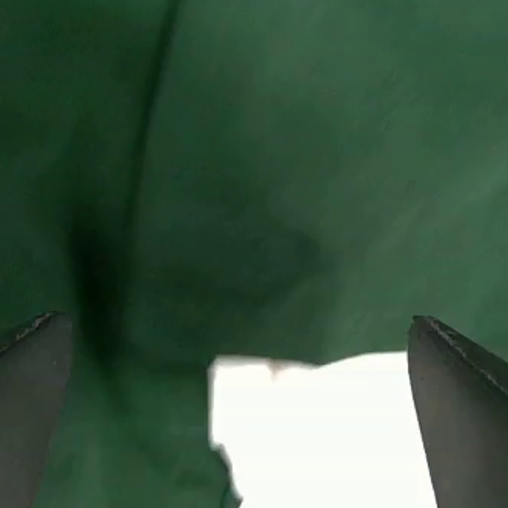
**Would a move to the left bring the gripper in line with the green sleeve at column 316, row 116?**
no

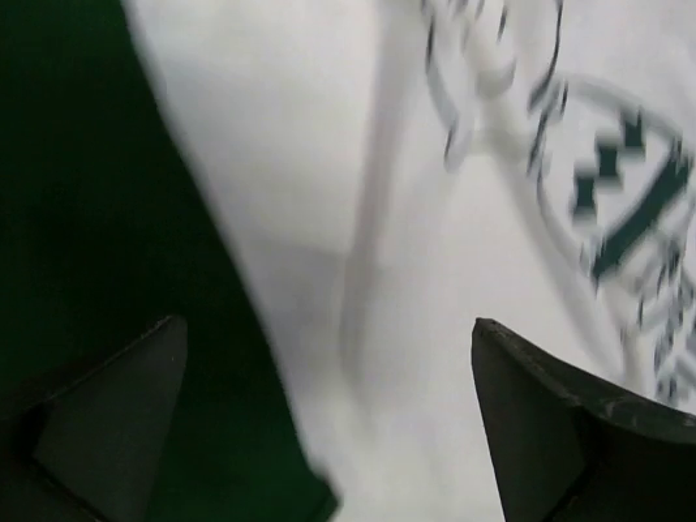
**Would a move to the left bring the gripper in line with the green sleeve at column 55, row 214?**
yes

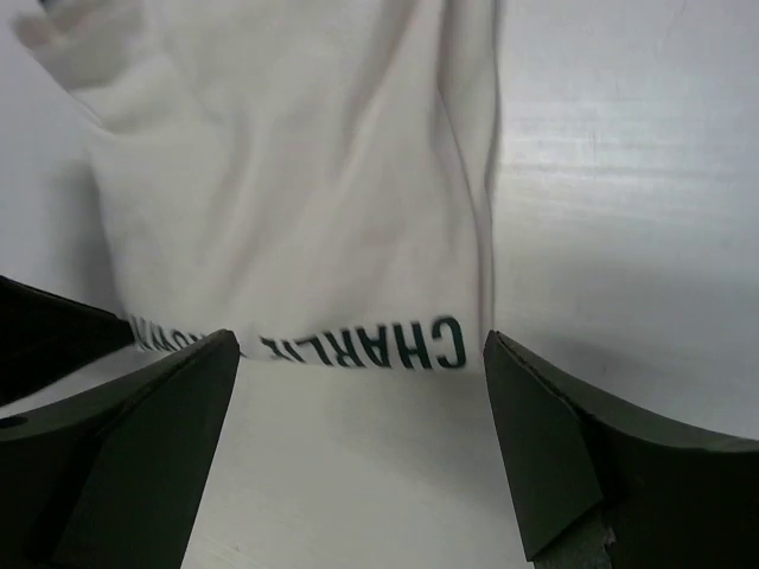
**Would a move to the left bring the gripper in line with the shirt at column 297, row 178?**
yes

